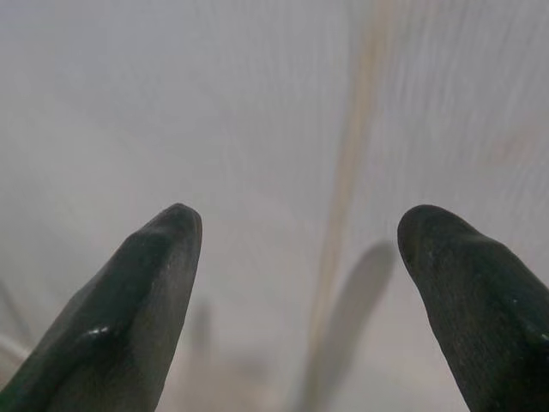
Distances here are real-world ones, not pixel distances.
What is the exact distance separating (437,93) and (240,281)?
0.427 feet

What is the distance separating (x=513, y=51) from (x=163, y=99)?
121 millimetres

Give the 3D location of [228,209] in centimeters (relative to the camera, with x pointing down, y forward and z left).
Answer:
(0.4, 16.1, 2.1)

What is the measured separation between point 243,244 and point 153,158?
0.197 ft

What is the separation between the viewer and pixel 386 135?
0.109 meters

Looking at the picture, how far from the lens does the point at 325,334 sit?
17.6 centimetres

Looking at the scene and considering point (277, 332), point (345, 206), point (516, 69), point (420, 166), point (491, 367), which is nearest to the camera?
point (491, 367)

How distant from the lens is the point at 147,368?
0.211 feet

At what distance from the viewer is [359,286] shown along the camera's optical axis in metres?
0.151

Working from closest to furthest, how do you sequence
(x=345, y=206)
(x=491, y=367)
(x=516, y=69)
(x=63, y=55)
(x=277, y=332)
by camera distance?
(x=491, y=367), (x=516, y=69), (x=345, y=206), (x=63, y=55), (x=277, y=332)

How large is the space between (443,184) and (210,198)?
0.099 m

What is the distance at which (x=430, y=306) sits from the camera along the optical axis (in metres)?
0.088

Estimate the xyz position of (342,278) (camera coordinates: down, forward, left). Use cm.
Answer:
(3.4, 15.3, -3.0)

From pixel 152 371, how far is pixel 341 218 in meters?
0.088

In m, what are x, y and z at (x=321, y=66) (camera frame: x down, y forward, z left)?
(-0.041, 0.105, -0.014)

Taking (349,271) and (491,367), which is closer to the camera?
(491,367)

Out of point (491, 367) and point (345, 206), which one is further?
point (345, 206)

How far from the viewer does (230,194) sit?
15.6 cm

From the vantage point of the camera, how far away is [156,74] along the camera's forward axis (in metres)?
0.139

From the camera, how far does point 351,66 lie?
3.97 inches

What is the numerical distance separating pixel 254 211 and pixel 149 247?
0.084 meters

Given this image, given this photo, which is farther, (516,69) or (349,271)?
(349,271)

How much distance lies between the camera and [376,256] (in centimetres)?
13.8
